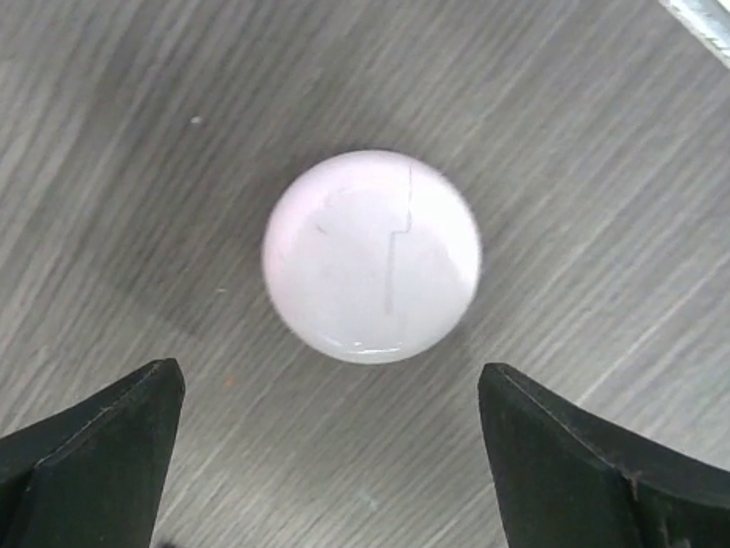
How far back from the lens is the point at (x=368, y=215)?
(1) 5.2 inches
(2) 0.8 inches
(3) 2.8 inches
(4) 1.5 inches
1
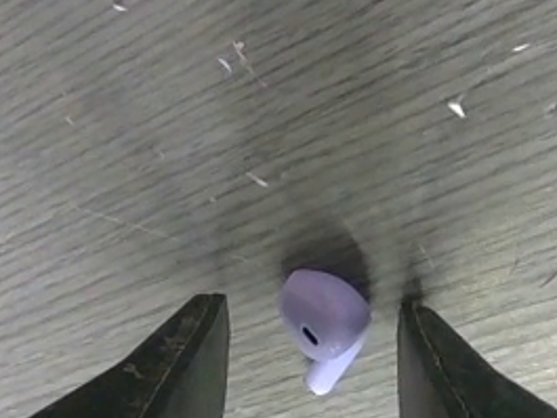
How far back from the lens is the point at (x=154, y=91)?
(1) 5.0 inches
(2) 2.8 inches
1
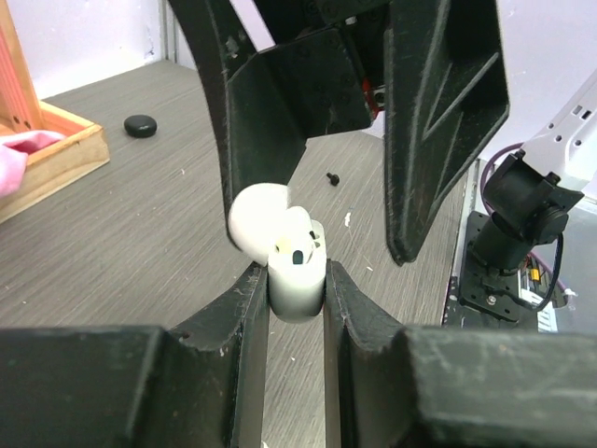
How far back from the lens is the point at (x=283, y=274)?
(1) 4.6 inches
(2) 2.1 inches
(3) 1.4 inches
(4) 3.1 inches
1
